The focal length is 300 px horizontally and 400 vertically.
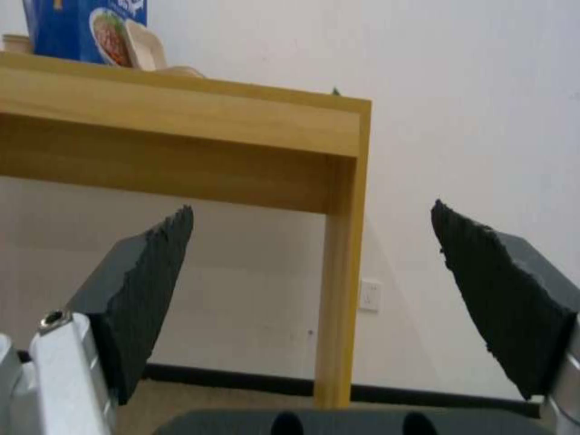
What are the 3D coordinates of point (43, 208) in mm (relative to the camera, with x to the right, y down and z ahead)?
(-973, -31, 1144)

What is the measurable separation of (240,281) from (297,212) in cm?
31.2

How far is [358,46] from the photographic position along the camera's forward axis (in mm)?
1123

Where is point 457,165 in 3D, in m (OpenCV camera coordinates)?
(0.660, -0.159, 1.167)

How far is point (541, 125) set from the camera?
116.4 cm

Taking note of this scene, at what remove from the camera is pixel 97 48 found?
0.73m

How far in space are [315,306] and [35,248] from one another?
3.683ft

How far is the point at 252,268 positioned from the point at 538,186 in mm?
1182

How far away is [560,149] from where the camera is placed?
3.850 ft

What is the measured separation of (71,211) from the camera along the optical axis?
1.15 meters

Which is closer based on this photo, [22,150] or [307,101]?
[307,101]

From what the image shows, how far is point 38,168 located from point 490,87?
5.584 feet

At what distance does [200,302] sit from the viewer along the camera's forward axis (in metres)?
1.19

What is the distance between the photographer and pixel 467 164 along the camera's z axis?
1.17 m

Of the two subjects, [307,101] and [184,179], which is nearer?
[307,101]

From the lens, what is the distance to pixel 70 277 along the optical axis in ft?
3.81

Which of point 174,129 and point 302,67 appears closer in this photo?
point 174,129

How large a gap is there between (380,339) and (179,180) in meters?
0.91

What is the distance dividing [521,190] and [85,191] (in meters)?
1.74

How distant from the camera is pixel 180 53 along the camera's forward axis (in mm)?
1111

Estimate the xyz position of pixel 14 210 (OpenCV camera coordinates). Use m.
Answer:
(-1.079, -0.025, 1.138)
